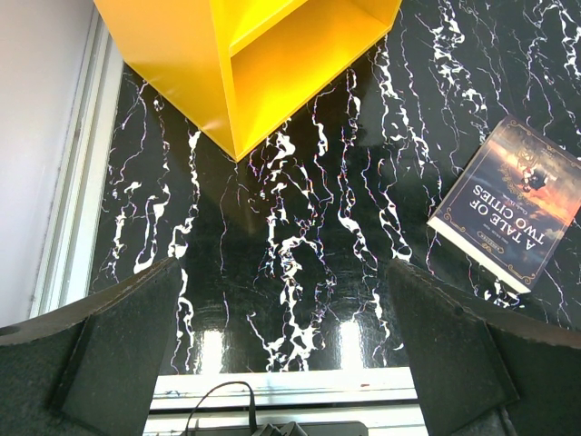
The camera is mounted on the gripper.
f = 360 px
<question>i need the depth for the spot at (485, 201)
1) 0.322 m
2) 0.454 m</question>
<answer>2</answer>
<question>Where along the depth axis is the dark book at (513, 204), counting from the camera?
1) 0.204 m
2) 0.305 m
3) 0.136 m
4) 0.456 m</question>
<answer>4</answer>
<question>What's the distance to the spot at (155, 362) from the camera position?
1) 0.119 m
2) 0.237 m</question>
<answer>1</answer>
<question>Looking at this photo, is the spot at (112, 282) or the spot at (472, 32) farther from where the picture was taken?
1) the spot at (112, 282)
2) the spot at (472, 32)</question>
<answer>2</answer>
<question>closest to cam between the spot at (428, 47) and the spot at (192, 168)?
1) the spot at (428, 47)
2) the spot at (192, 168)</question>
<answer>2</answer>
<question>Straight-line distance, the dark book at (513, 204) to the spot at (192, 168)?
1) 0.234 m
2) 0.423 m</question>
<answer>2</answer>
